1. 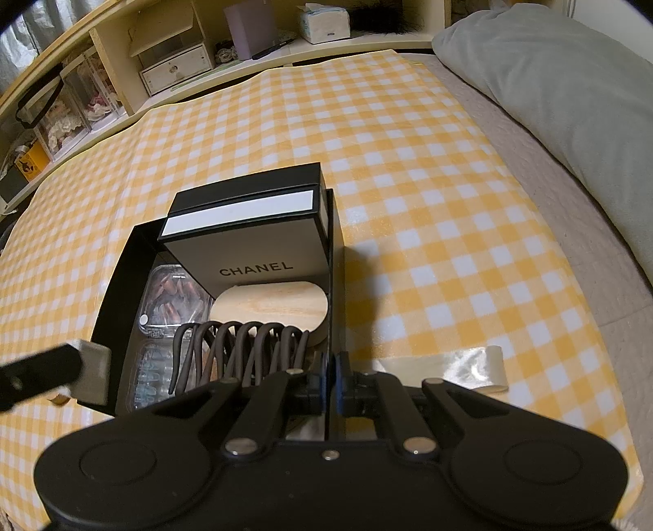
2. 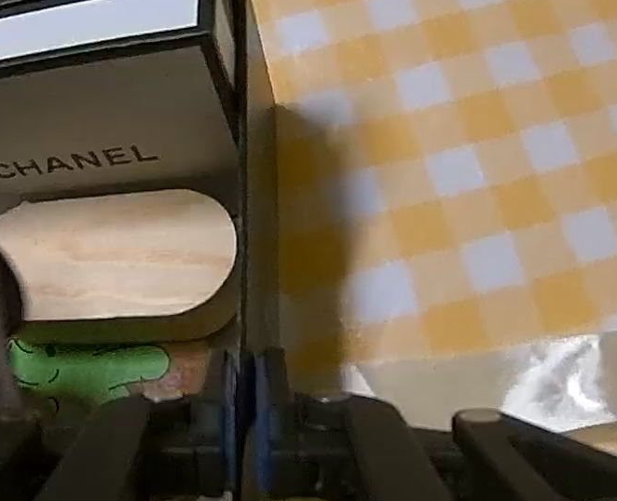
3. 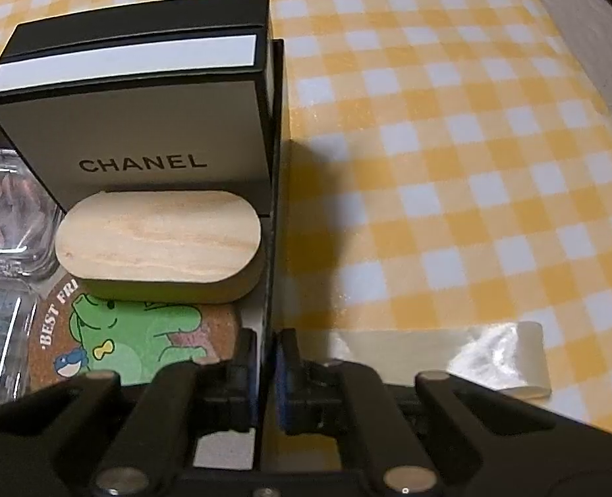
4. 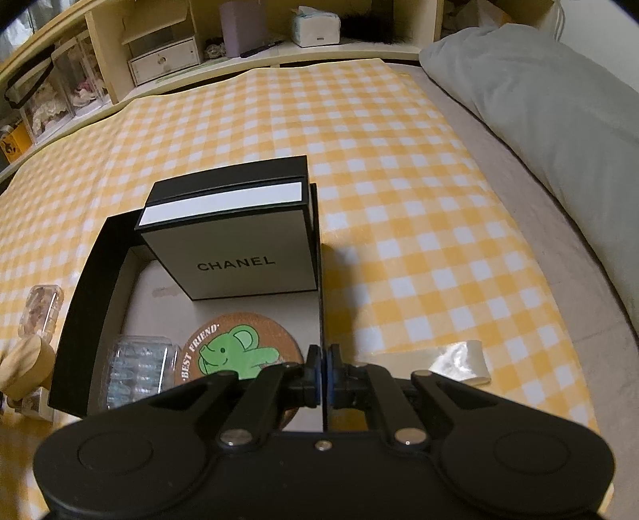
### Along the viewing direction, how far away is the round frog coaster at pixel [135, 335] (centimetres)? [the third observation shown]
19.2

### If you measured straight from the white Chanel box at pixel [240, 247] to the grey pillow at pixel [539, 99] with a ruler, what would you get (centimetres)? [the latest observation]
40.4

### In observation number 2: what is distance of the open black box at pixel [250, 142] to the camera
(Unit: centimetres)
18.3

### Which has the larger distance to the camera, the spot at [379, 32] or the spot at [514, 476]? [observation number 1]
spot at [379, 32]

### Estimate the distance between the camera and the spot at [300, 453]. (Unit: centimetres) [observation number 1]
5.4

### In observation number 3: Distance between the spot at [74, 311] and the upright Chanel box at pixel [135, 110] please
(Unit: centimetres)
9.5

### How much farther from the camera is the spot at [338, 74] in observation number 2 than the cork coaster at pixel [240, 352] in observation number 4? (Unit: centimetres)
6.1

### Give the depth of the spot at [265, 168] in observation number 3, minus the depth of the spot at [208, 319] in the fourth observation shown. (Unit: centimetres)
-3.0

